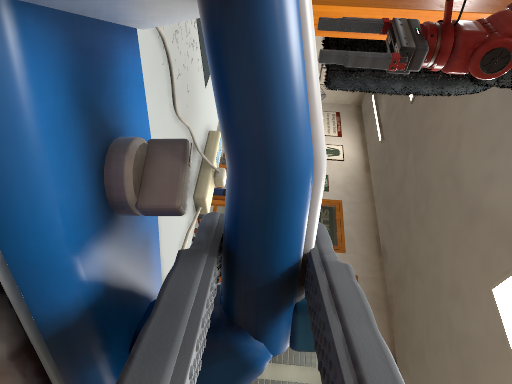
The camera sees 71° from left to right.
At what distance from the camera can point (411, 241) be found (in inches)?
172.16

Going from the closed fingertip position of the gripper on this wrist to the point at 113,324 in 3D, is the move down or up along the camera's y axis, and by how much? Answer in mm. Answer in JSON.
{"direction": "down", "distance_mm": 29}

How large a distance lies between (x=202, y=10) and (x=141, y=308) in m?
0.122

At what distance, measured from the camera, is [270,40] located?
0.103 metres

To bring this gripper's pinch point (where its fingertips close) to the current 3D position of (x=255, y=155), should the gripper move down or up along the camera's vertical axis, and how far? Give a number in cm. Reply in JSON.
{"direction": "up", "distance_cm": 3.1}

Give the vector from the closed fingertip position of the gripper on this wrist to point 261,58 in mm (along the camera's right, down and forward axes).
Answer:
(-2, -58, -63)

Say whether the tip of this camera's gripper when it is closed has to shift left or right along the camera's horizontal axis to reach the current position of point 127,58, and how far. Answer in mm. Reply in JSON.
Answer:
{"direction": "left", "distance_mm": 55}

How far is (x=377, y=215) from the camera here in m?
5.845

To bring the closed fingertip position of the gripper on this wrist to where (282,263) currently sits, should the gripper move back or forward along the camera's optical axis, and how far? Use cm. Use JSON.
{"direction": "back", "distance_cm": 3.9}

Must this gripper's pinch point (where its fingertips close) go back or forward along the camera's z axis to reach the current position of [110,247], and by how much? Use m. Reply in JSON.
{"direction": "back", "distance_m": 0.038}

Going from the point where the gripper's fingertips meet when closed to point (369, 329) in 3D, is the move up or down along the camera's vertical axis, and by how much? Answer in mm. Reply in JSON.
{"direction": "down", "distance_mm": 18}

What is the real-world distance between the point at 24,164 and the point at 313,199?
0.088m

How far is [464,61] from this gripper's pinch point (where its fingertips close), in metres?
0.500

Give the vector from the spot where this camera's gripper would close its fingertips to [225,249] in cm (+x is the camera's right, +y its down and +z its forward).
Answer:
(-1.5, 0.3, -3.0)

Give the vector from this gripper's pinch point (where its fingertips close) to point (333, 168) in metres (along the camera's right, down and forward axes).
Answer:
(1.402, -0.445, 6.332)

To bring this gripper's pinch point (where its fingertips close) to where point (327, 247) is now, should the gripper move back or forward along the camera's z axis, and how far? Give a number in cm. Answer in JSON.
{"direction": "back", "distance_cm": 2.7}

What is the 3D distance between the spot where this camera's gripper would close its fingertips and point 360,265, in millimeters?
5513

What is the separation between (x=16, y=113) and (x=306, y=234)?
9.6 centimetres

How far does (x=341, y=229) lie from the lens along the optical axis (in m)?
5.715

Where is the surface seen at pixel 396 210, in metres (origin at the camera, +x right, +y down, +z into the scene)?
(1.951, 0.257, 4.978)
